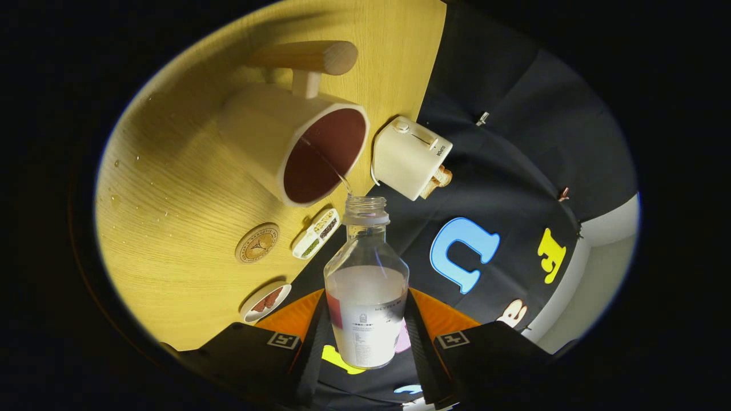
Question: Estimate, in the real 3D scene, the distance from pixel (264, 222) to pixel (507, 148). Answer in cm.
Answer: 117.5 cm

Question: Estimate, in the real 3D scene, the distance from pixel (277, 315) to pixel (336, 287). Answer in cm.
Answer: 4.5 cm

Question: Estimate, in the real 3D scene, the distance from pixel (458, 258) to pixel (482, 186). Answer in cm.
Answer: 40.5 cm

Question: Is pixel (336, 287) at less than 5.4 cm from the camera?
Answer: no

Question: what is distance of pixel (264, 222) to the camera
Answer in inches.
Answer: 9.9 in

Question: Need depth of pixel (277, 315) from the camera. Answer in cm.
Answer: 9.0 cm

